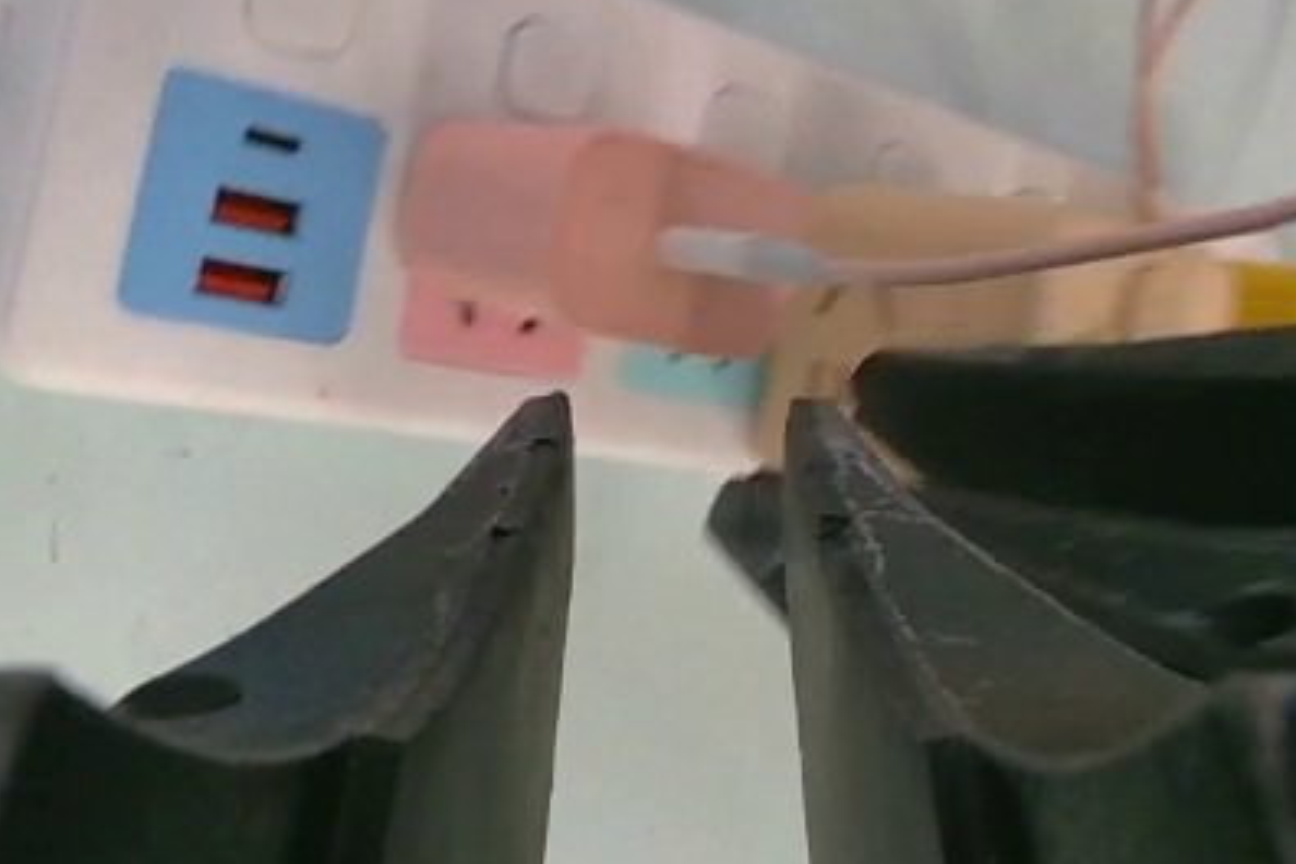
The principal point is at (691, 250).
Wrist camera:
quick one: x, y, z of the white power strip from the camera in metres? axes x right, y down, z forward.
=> (-0.061, -0.032, 0.195)
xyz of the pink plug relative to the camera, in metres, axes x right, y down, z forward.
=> (-0.021, -0.004, 0.185)
